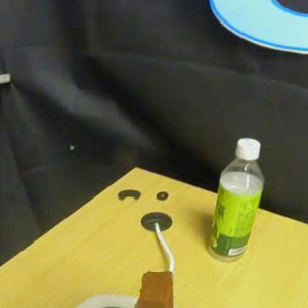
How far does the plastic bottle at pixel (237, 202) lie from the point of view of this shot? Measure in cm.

Approx. 45.2 centimetres.

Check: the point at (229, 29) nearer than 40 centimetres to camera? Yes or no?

No.

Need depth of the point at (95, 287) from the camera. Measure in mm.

Approx. 439 millimetres.

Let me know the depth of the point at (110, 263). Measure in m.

Approx. 0.492 metres.

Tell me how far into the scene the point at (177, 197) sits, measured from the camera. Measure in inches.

Approx. 27.1 inches.

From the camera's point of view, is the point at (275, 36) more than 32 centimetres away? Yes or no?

Yes.

